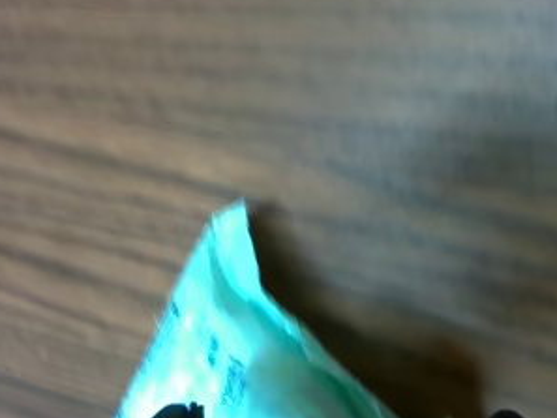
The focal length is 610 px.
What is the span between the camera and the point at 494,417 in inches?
3.40

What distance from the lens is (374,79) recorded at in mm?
133

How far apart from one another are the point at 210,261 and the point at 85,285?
0.165ft

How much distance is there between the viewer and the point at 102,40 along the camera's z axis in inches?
6.17

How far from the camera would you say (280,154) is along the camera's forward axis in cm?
14.2

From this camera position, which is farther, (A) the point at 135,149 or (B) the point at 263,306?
(A) the point at 135,149

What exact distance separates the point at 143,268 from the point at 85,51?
0.056 m

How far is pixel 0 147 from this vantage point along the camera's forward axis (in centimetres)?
16.9

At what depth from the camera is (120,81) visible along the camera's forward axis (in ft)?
0.510

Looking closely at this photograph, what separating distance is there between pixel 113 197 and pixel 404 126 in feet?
0.245

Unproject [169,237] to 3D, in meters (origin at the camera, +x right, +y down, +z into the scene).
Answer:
(-0.026, 0.007, 0.153)

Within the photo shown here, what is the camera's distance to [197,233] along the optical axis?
0.150m

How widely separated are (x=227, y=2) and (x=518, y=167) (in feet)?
0.251

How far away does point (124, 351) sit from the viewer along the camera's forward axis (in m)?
0.159

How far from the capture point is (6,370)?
0.172 meters

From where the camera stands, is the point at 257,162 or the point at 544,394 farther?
the point at 257,162

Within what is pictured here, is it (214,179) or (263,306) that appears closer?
(263,306)

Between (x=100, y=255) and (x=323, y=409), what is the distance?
0.254 feet

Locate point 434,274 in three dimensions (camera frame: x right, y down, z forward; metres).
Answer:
(0.034, 0.014, 0.131)

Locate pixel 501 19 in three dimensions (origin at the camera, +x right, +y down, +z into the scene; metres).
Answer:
(0.047, -0.040, 0.124)
